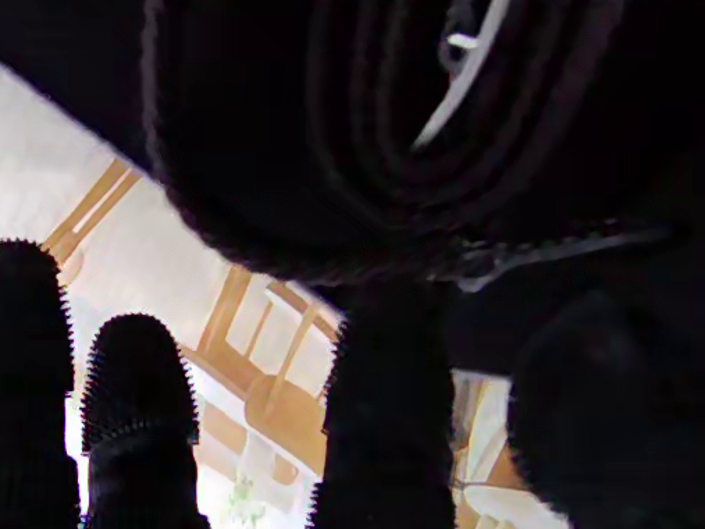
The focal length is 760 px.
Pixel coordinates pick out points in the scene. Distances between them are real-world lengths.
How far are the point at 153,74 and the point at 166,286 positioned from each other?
445 millimetres

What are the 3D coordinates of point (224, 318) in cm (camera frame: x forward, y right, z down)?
(61.3, -10.4, 4.3)

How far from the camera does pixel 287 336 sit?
678 millimetres

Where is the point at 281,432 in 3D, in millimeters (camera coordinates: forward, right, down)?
(681, -64, 150)

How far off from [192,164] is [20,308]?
0.054m

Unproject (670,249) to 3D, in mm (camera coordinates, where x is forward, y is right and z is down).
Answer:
(141, 49, -2)

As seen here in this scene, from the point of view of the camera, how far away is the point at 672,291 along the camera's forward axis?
0.138 m

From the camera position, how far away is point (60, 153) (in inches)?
18.88

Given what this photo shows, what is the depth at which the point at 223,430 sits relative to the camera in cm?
61.9

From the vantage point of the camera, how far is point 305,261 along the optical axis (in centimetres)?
14.5

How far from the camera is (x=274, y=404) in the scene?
67.2cm

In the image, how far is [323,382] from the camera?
729mm

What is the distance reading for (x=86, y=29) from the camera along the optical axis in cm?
14.0

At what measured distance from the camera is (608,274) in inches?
5.86
